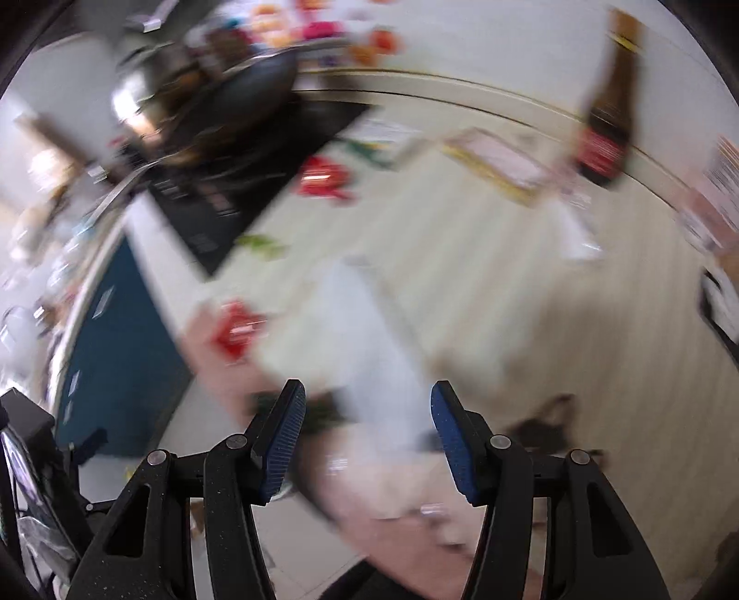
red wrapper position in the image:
(x=238, y=330)
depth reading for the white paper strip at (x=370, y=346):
24.8 cm
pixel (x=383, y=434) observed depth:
21.9 cm
